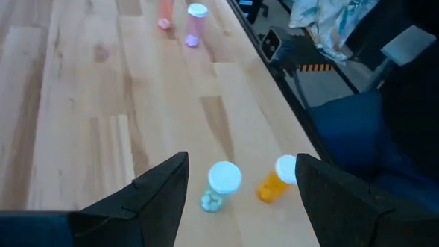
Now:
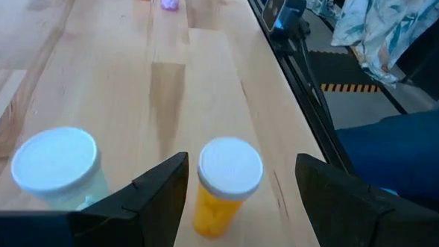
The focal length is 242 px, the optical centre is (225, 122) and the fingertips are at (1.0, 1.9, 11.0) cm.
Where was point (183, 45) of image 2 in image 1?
[212, 78]
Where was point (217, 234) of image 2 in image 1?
[273, 200]
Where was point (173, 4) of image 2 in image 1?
[196, 42]
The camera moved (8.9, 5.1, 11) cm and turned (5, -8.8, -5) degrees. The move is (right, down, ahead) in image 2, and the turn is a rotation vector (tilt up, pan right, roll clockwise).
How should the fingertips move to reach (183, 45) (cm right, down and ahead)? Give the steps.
Same point in image 1: (212, 78)
Lens distortion: small
Corrected for the turn = (212, 78) rotated by (-5, 8.8, 5) degrees = (252, 100)
Shift in x = 252 - 183 = 69 px
Pixels from centre = 252 - 225 = 27 px
Depth = (focal length · move right - pixels from centre · move ahead) / shift = (242 · 8.9 - 27 · 11) / 69 = (2153.8 - 297) / 69 = 1856.8 / 69 = 26.9 cm
Right of the camera = (x - centre x) · depth / focal length = (183 - 225) · 26.9 / 242 = -4.7 cm
Down from the camera = (y - centre y) · depth / focal length = (45 - 122) · 26.9 / 242 = -8.6 cm
Offset = (right, down, depth) - fingertips = (-4.7, -8.6, 26.9) - (1.0, 1.9, 11.0) = (-5.7, -10.5, 15.9) cm
Between the fingers? no
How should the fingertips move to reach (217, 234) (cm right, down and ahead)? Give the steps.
Same point in image 1: (273, 200)
Lens distortion: small
Corrected for the turn = (273, 200) rotated by (-5, 8.8, 5) degrees = (307, 234)
Shift in x = 307 - 217 = 90 px
Pixels from centre = 307 - 225 = 82 px
Depth = (focal length · move right - pixels from centre · move ahead) / shift = (242 · 8.9 - 82 · 11) / 90 = (2153.8 - 902) / 90 = 1251.8 / 90 = 13.9 cm
Right of the camera = (x - centre x) · depth / focal length = (217 - 225) · 13.9 / 242 = -0.5 cm
Down from the camera = (y - centre y) · depth / focal length = (234 - 122) · 13.9 / 242 = 6.4 cm
Offset = (right, down, depth) - fingertips = (-0.5, 6.4, 13.9) - (1.0, 1.9, 11.0) = (-1.5, 4.5, 2.9) cm
Between the fingers? no
